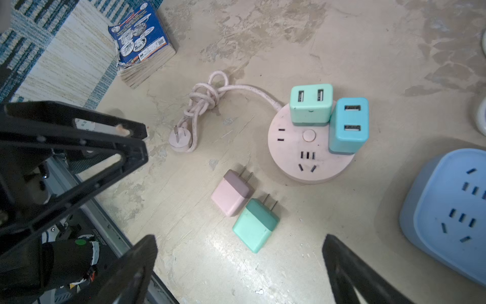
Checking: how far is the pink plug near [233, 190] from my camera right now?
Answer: 22.1 centimetres
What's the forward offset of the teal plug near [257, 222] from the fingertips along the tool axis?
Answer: 8.2 centimetres
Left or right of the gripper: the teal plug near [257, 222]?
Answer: Right
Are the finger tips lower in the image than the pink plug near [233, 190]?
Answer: Yes
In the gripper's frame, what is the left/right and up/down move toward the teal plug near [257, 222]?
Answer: Right 2.2 centimetres and down 7.4 centimetres
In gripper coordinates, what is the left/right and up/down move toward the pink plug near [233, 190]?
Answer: Left 0.6 centimetres and down 5.6 centimetres
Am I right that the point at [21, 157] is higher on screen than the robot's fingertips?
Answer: Yes
